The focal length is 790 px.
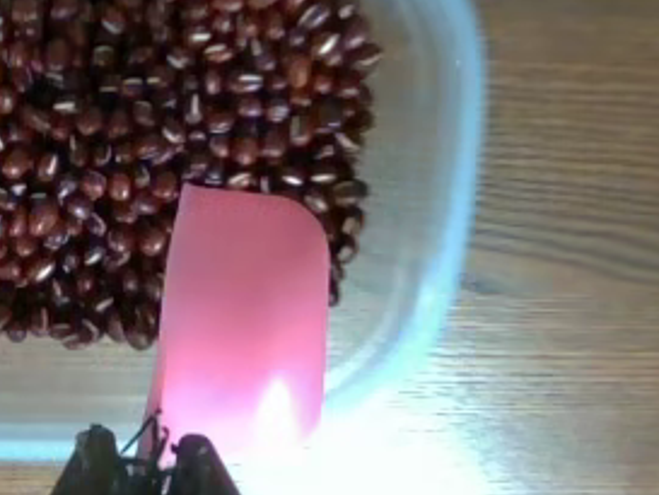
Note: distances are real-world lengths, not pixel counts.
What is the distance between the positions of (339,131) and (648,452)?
0.186m

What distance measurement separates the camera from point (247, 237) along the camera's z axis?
111 mm

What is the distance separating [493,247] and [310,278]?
0.154m

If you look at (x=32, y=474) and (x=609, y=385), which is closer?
(x=32, y=474)

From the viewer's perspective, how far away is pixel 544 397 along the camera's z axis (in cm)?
28.3

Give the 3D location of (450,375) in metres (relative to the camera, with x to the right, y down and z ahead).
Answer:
(0.037, 0.041, 0.271)

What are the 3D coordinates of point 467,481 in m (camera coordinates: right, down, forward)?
(0.044, 0.078, 0.286)

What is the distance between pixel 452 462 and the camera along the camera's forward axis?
0.926ft

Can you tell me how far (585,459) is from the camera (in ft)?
0.972

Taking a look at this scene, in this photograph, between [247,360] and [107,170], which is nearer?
[247,360]

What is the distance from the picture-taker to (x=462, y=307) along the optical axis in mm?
263

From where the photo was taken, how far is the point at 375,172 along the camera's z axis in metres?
0.184

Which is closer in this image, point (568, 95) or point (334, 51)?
point (334, 51)

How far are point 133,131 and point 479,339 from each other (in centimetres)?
14.2

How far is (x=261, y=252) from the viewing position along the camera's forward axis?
111 mm

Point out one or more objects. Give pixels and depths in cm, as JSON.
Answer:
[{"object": "pink scoop", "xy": [245, 319], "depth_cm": 10.8}]

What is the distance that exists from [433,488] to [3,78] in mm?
200

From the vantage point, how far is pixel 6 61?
0.521 feet
